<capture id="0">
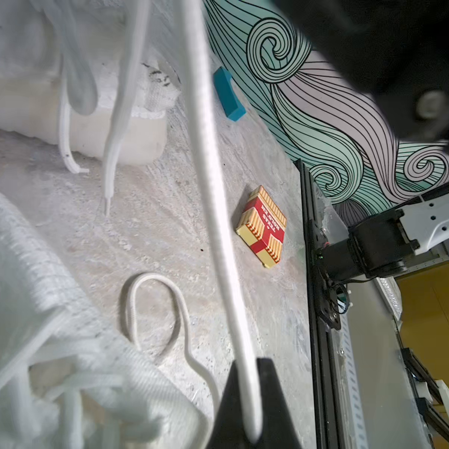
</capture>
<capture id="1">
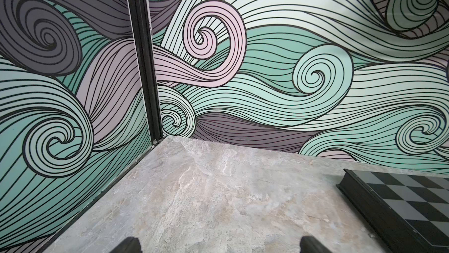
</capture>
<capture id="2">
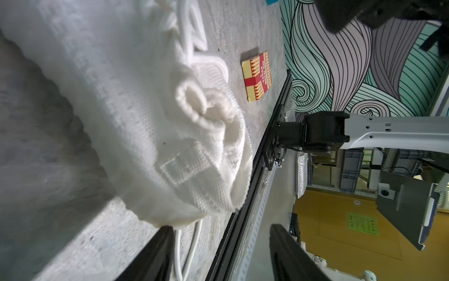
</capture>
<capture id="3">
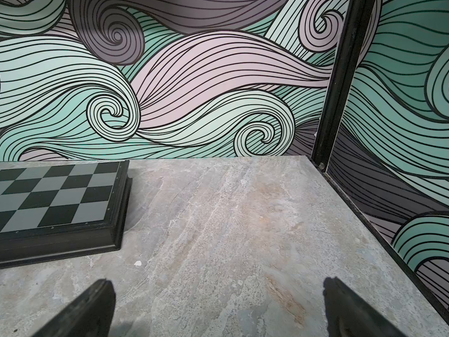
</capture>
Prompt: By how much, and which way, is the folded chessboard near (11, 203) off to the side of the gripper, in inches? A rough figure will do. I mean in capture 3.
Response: 11 in left.

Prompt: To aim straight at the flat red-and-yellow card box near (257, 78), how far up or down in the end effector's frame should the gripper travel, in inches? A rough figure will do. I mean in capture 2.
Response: 2 in up.

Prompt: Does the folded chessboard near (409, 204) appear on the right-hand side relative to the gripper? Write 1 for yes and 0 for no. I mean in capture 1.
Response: 1

